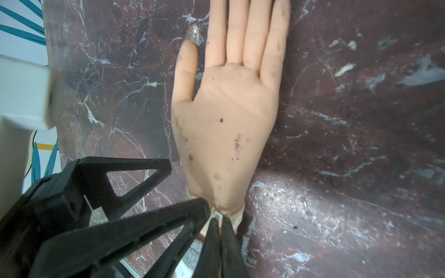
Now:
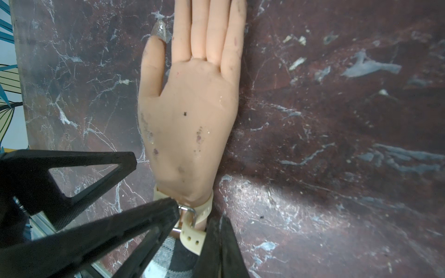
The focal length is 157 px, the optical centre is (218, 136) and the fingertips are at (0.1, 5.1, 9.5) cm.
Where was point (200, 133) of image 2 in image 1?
[238, 140]
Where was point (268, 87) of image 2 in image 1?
[309, 94]
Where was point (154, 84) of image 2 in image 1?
[187, 89]
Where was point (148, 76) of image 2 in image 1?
[182, 81]
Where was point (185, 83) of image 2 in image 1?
[221, 88]
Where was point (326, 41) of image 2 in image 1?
[382, 46]
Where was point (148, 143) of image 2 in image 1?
[182, 149]
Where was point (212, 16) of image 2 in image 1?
[253, 20]
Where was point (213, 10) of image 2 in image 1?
[254, 14]
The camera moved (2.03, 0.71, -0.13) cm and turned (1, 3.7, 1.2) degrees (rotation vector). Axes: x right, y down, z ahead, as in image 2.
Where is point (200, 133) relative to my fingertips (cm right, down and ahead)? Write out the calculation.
Same point in image 1: (238, 140)
Lens distortion: small
Without the rotation = (238, 140) rotated by (-1, -3.7, -1.2) degrees = (228, 142)
Disparity in x = 228 - 200 = 28 px
Pixels from centre = 228 - 218 = 10 px
Depth = (focal length * move right - pixels from centre * move ahead) / disparity = (157 * 2.03 - 10 * (-0.13)) / 28 = (318.71 - (-1.3)) / 28 = 320.01 / 28 = 11.4 cm
Right of the camera = (x - centre x) * depth / focal length = (200 - 218) * 11.4 / 157 = -1.3 cm
Down from the camera = (y - centre y) * depth / focal length = (133 - 136) * 11.4 / 157 = -0.2 cm
From the fingertips = (right, down, depth) - fingertips = (-1.3, -0.2, 11.4) - (0.1, 5.1, 9.5) = (-1.4, -5.3, 1.9) cm
If I closed now, would that point be between the fingertips? no
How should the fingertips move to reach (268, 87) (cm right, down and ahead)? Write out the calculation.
Same point in image 1: (309, 94)
Lens distortion: small
Without the rotation = (309, 94) rotated by (-1, -3.7, -1.2) degrees = (295, 97)
Disparity in x = 295 - 268 = 27 px
Pixels from centre = 295 - 218 = 77 px
Depth = (focal length * move right - pixels from centre * move ahead) / disparity = (157 * 2.03 - 77 * (-0.13)) / 27 = (318.71 - (-10.01)) / 27 = 328.72 / 27 = 12.2 cm
Right of the camera ≈ 3.9 cm
Down from the camera ≈ -3.6 cm
From the fingertips = (right, down, depth) - fingertips = (3.9, -3.6, 12.2) - (0.1, 5.1, 9.5) = (3.8, -8.7, 2.7) cm
If I closed now, would that point be between the fingertips? no
